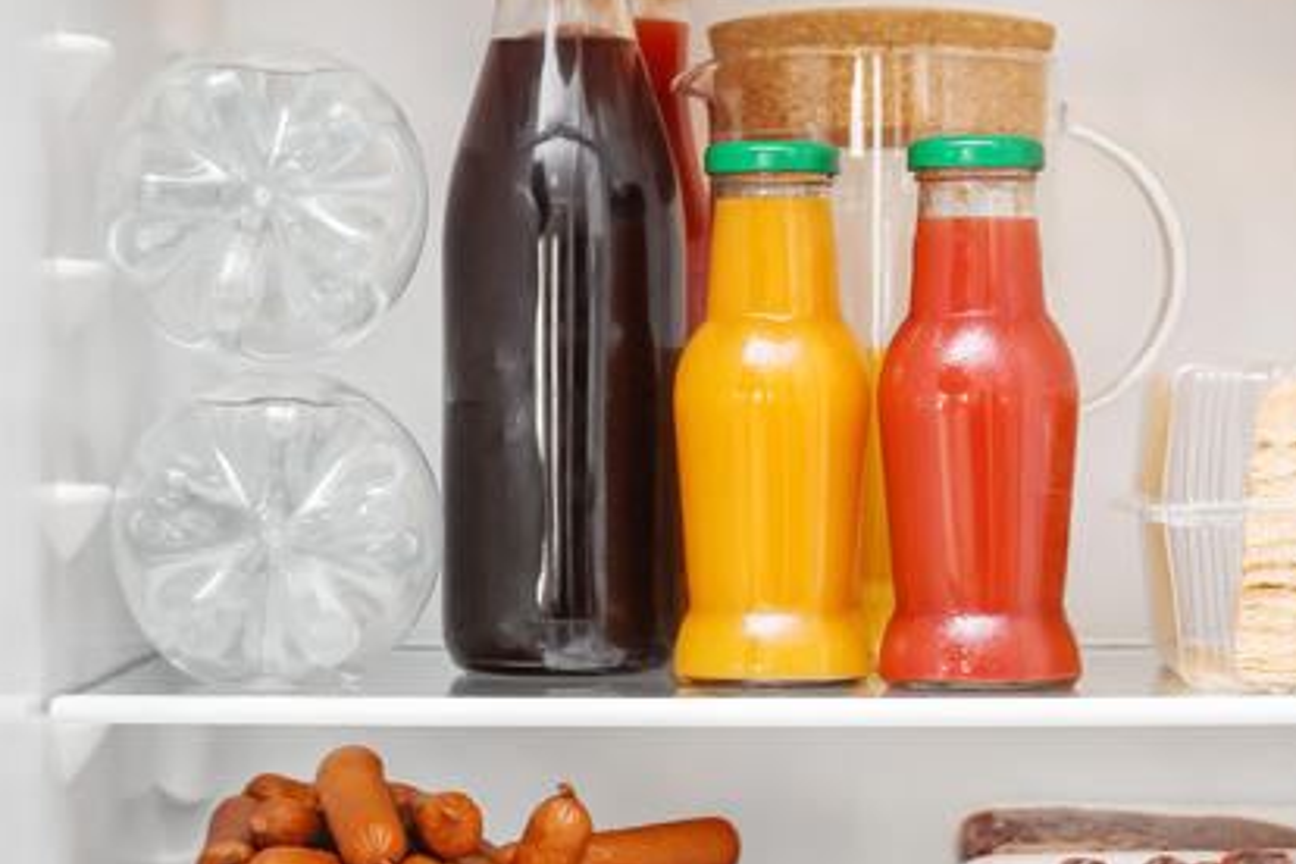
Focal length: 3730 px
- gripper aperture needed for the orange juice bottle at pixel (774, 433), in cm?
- Approx. 6.2 cm.
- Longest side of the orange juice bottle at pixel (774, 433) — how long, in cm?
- Approx. 16.9 cm.
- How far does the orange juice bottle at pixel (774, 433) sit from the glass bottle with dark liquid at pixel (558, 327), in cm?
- Approx. 8.9 cm.
